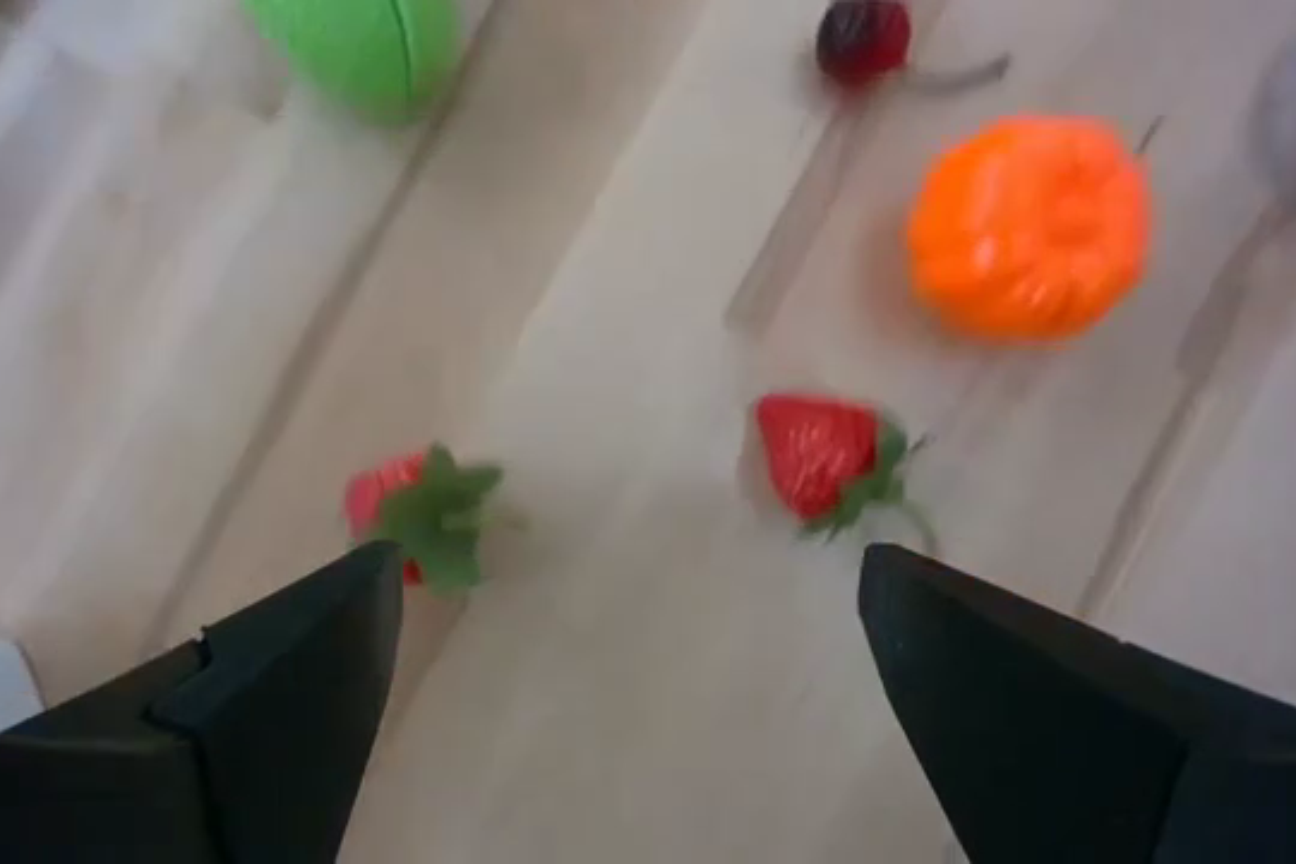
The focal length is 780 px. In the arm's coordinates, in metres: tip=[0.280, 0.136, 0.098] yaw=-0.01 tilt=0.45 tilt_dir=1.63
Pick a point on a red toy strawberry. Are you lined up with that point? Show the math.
Red toy strawberry: at (836, 447)
Where the gripper would land: (616, 550)
Error right in the image ≈ 0.049 m
Error up in the image ≈ 0.024 m
Image right, in the arm's axes = (cos(yaw), sin(yaw)) = (cos(-0.01), sin(-0.01)) = (1.000, -0.010)
Image up, in the arm's axes = (-sin(yaw), cos(yaw)) = (0.010, 1.000)
Move = error right × image right + error up × image up = 0.049 × (1.000, -0.010) + 0.024 × (0.010, 1.000) = (0.049, 0.024) m
Target = tip + move = (0.280, 0.136) + (0.049, 0.024) = (0.329, 0.160) m
Length of the move = √(0.049² + 0.024²) = 0.055 m
Lined up (within 0.02 m)? 0.055 ≥ 0.02, so no
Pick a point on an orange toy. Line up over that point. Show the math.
Orange toy: at (1028, 224)
Where the gripper would land: (616, 550)
Error right in the image ≈ 0.088 m
Error up in the image ≈ 0.072 m
Image right, in the arm's axes = (cos(yaw), sin(yaw)) = (cos(-0.01), sin(-0.01)) = (1.000, -0.010)
Image up, in the arm's axes = (-sin(yaw), cos(yaw)) = (0.010, 1.000)
Move = error right × image right + error up × image up = 0.088 × (1.000, -0.010) + 0.072 × (0.010, 1.000) = (0.089, 0.071) m
Target = tip + move = (0.280, 0.136) + (0.089, 0.071) = (0.369, 0.207) m
Length of the move = √(0.089² + 0.071²) = 0.114 m
Lined up to begin with (within 0.02 m)? 0.114 ≥ 0.02, so no
